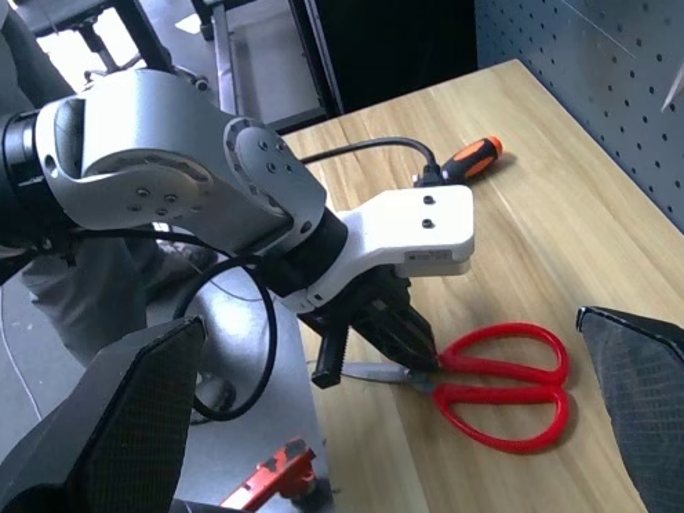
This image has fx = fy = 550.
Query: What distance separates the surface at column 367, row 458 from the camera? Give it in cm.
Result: 33.7
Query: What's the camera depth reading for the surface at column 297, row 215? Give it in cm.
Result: 26.7
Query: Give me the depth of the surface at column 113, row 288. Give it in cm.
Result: 95.4
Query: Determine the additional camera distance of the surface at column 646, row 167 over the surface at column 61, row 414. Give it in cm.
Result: 35.0
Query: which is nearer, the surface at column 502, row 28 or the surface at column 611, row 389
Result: surface at column 611, row 389
